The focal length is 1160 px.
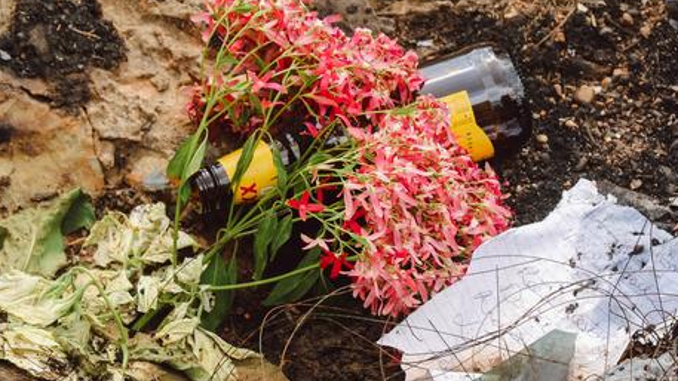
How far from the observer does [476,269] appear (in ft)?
9.00

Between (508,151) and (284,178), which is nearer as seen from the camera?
(284,178)

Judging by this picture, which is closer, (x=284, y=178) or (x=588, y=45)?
(x=284, y=178)

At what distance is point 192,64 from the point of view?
311 centimetres

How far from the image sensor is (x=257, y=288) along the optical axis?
2905mm

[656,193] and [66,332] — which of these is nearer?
[66,332]

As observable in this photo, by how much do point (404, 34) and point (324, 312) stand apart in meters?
0.91

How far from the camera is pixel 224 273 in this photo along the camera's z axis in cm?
273

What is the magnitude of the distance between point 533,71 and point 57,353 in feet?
5.07

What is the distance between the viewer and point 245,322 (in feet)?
9.41

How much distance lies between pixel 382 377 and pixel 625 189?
0.86 m

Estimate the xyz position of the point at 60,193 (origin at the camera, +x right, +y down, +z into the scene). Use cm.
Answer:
(-71, 1, 296)

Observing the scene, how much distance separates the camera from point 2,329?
8.36 feet

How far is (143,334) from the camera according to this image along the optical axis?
8.88 feet

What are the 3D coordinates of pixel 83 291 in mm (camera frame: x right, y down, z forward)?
(-581, 230, 2660)

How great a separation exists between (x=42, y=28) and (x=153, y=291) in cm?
81

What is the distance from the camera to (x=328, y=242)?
2668mm

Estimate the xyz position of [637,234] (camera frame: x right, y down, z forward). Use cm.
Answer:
(74, 11, 284)

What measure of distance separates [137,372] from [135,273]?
308 mm

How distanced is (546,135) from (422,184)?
798 millimetres

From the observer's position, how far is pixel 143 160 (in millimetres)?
3021
